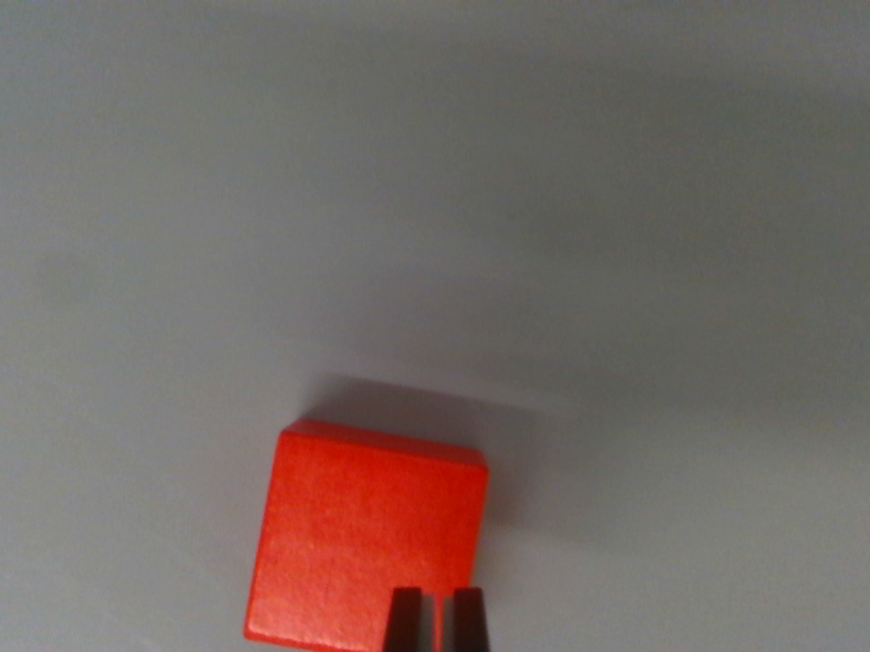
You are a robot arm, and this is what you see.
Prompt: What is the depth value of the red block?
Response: ~16.8cm

